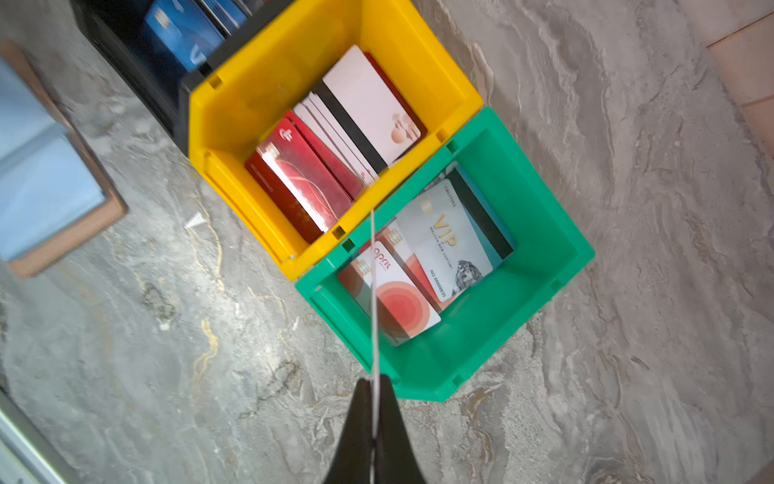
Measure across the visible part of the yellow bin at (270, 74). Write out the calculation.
Real size ≈ 18.4 cm
Opposite edges: (226, 200), (427, 27)
Apparent size = √((427 - 226)² + (200 - 27)²) = 265 px
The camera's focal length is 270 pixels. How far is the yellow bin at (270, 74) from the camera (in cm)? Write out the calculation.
Distance = focal length × real size / apparent size = 270 × 18.4 / 265 = 18.7 cm
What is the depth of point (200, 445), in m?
0.257
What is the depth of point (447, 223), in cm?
23.6
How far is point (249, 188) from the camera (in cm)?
21.1
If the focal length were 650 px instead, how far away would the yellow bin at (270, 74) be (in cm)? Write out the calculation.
Distance = focal length × real size / apparent size = 650 × 18.4 / 265 = 45.1 cm
